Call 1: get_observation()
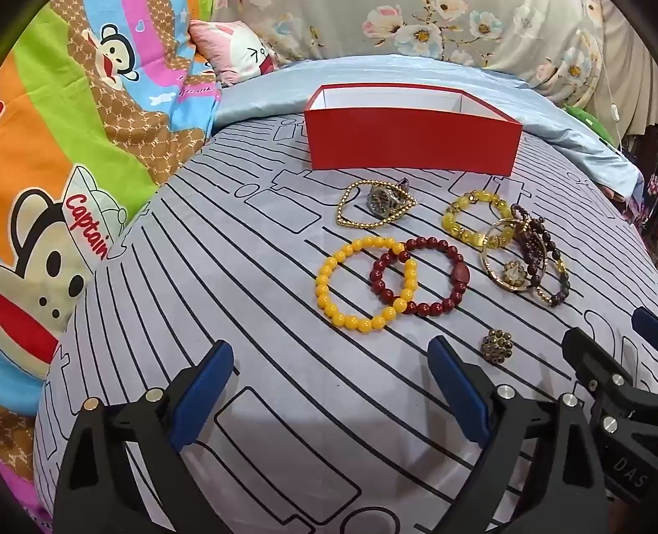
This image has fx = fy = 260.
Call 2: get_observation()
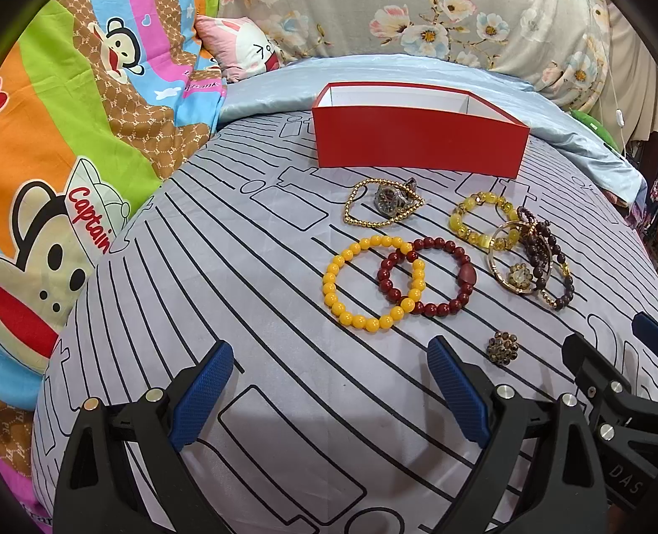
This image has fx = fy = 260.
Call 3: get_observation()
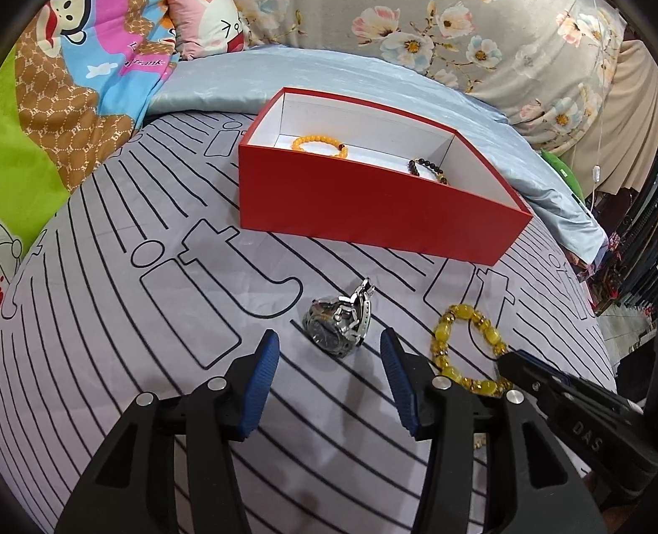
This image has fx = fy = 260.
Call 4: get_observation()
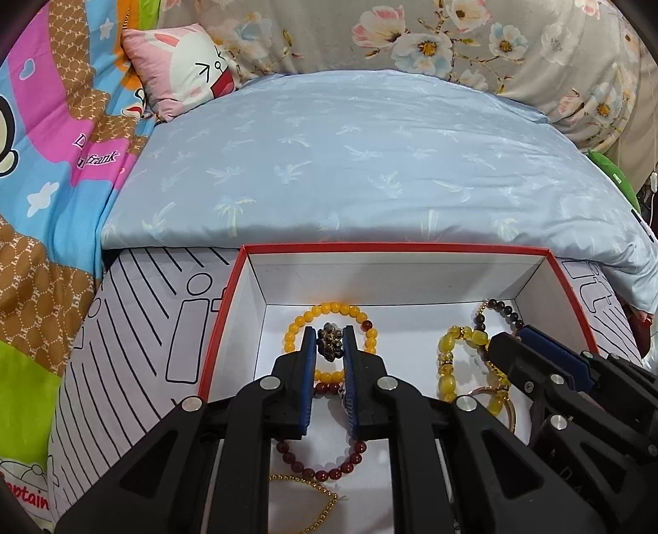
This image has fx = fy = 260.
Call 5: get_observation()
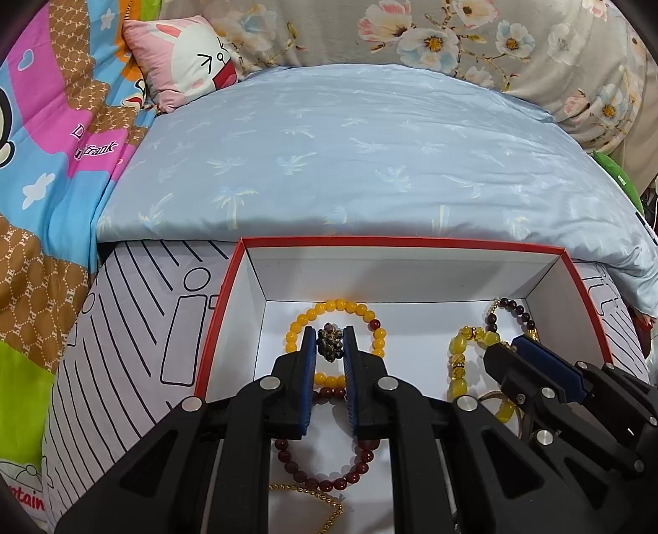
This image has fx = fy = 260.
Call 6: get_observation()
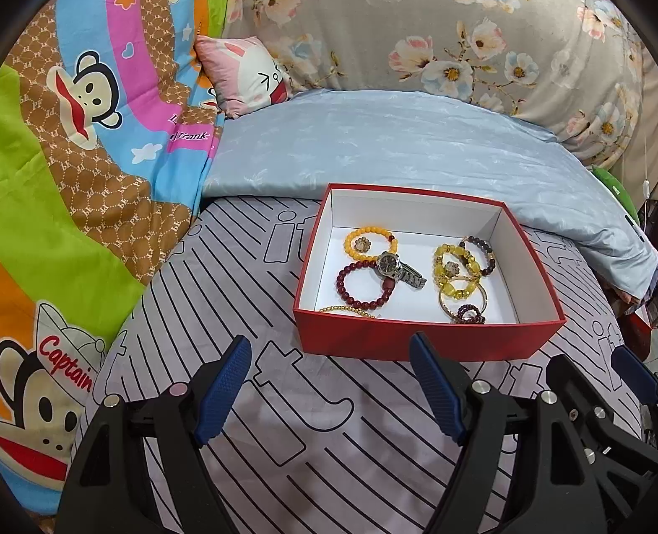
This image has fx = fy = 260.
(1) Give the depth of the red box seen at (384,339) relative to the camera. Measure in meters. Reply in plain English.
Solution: It's about 0.178 m away.
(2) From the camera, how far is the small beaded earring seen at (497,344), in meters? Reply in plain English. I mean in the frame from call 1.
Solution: The depth is 0.109 m.
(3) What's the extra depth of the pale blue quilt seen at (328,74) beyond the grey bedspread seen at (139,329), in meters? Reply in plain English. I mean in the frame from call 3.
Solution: Approximately 0.374 m.
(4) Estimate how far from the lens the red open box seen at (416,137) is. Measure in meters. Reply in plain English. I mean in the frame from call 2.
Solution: It's 0.215 m away.
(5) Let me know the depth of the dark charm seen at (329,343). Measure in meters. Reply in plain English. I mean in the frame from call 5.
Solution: Somewhere near 0.125 m.
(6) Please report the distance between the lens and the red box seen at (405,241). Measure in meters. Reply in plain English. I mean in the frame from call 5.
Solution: Depth: 0.141 m.
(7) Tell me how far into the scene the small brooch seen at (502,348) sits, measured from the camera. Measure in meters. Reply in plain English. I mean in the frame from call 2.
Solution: The depth is 0.107 m.
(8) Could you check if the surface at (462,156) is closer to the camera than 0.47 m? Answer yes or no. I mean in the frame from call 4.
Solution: yes
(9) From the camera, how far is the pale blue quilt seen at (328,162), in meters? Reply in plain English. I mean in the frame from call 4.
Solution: 0.280 m.
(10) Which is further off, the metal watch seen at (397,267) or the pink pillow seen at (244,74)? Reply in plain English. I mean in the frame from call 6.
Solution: That would be the pink pillow.
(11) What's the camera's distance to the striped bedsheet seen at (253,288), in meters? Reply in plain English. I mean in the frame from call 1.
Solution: It's 0.160 m away.
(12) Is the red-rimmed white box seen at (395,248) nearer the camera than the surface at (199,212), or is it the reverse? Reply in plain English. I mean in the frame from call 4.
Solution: the red-rimmed white box seen at (395,248)
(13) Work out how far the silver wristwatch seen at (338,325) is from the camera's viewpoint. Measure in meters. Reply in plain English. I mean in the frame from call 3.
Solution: I'd estimate 0.127 m.
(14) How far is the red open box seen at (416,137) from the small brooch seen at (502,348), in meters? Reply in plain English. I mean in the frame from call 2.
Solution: Straight line: 0.199 m.
